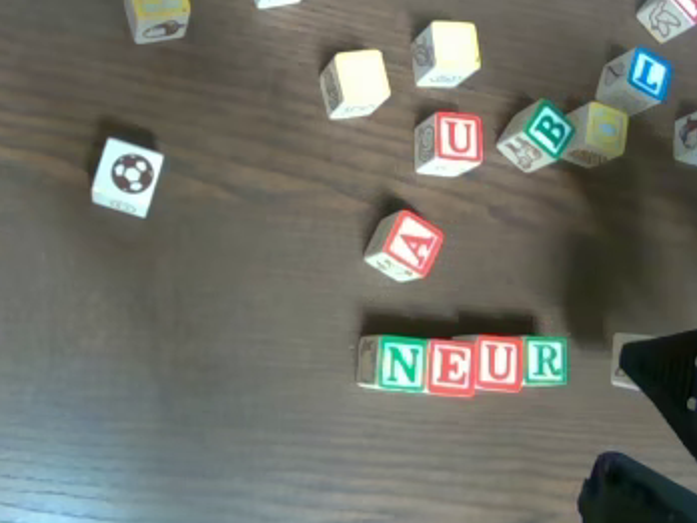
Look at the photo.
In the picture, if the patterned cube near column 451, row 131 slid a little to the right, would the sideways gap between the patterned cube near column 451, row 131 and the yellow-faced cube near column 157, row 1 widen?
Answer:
Yes.
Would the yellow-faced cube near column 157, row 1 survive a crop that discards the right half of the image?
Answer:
Yes.
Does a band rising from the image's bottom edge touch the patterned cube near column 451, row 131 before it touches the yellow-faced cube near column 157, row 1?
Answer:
Yes.
